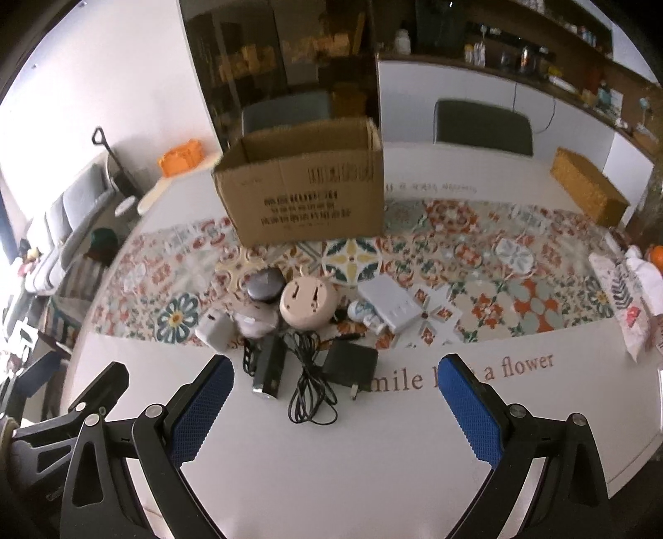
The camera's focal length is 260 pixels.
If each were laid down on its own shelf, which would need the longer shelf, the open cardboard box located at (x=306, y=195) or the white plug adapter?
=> The open cardboard box.
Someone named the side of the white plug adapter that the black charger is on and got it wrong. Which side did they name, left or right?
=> Left.
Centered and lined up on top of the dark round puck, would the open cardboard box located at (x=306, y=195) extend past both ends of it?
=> Yes.
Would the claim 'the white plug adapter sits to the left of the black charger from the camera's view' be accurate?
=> Yes.
